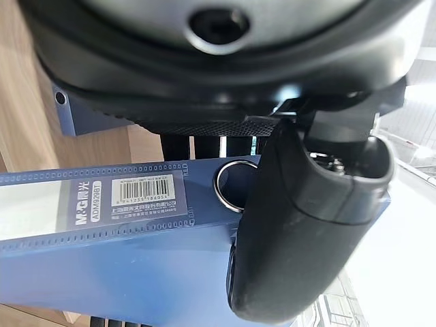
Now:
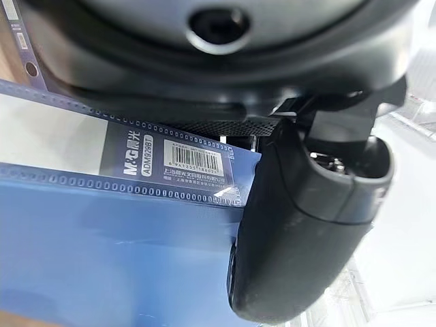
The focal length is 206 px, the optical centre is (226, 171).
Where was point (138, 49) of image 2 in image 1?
on the gripper
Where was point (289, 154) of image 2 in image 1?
on the gripper
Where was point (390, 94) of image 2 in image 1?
on the gripper
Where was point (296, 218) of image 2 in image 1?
on the gripper
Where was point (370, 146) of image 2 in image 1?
on the gripper
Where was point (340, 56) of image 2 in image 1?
on the gripper
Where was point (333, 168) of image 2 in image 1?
on the gripper
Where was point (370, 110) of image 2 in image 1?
on the gripper
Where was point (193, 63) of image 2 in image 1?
on the gripper
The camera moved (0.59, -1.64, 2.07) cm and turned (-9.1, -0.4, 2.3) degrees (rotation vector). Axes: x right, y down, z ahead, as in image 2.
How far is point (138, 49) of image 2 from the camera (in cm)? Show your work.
Same point in image 1: it moves with the camera, so can't triangulate
Depth by eye ~ 4.8 cm
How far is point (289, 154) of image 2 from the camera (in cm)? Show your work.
Same point in image 1: it moves with the camera, so can't triangulate
Depth by eye ~ 6.8 cm
